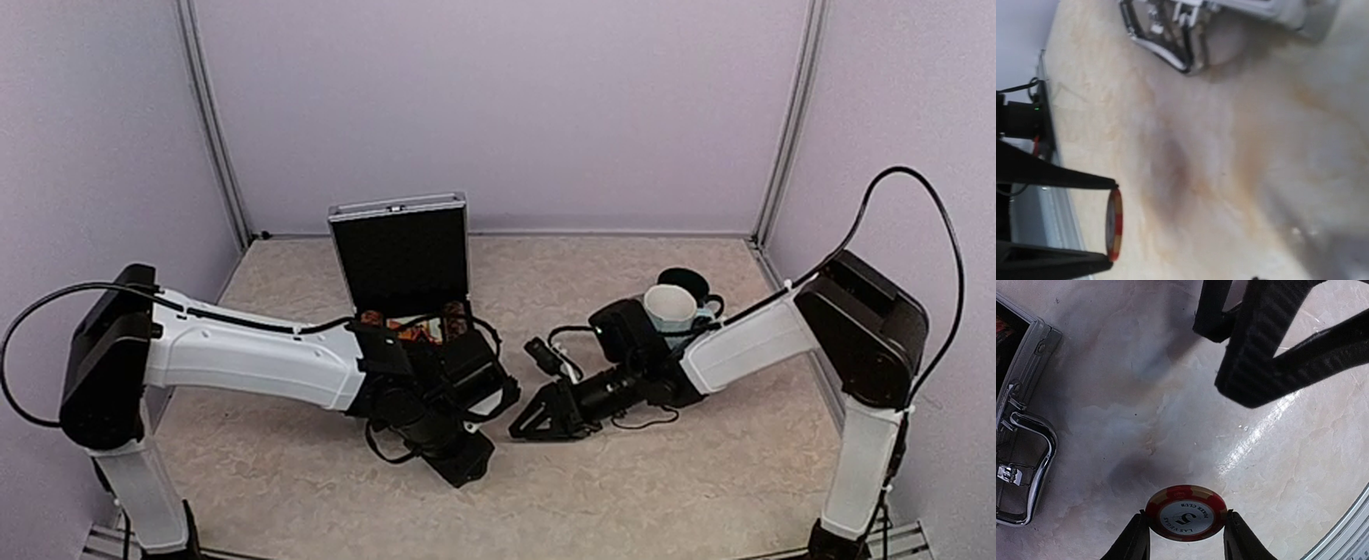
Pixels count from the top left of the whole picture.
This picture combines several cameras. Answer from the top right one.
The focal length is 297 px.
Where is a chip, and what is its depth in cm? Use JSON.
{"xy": [1114, 223], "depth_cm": 14.2}
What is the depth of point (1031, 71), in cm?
64.2
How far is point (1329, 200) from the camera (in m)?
0.100
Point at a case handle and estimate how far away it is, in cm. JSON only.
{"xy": [1161, 38], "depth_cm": 19.0}
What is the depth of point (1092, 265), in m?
0.143
